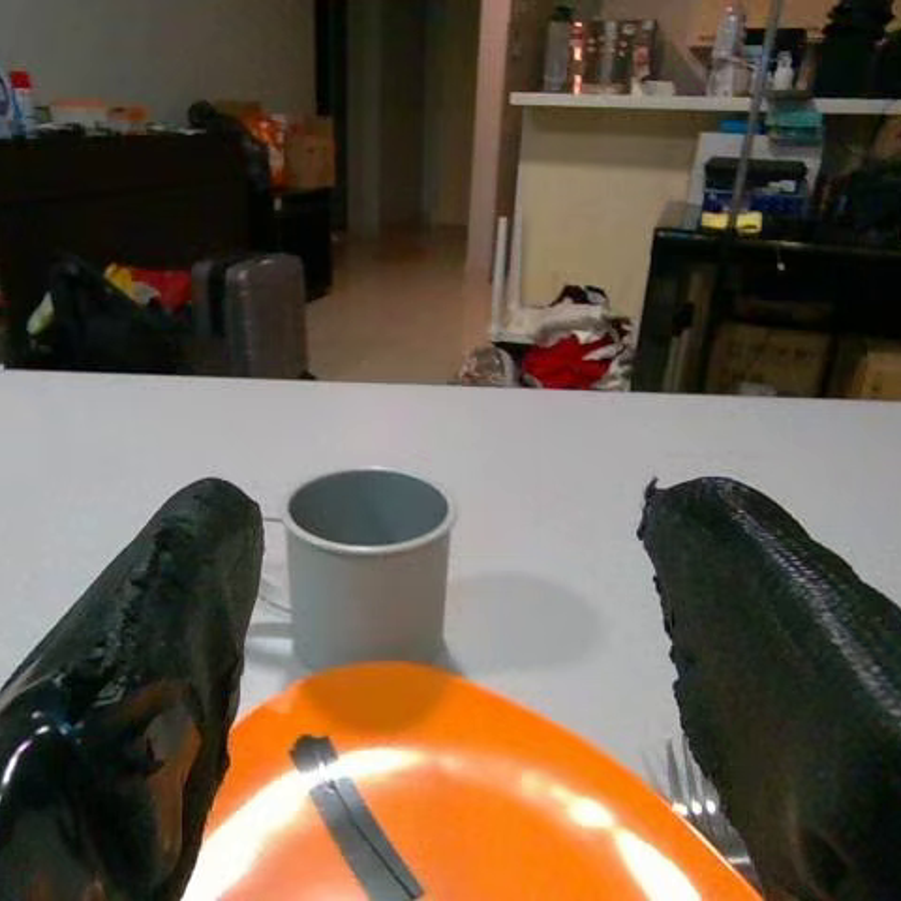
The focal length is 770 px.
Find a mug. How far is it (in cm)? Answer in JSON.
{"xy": [366, 562], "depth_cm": 32.7}
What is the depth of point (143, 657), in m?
0.063
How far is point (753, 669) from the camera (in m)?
0.074
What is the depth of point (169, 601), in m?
0.069
